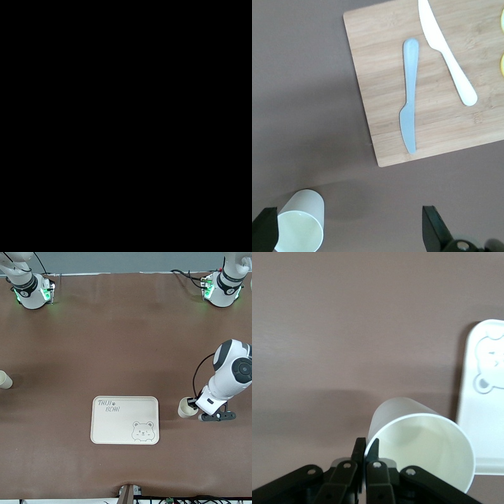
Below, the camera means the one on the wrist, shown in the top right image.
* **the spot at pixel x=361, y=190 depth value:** 42 centimetres
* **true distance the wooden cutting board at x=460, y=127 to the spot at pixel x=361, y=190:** 19 centimetres
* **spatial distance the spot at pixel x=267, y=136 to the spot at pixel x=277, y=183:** 8 centimetres
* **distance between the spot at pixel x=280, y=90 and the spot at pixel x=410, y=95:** 20 centimetres
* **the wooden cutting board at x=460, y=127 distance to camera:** 39 centimetres
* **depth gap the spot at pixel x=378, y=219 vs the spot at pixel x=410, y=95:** 6 centimetres
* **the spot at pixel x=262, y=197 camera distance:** 41 centimetres
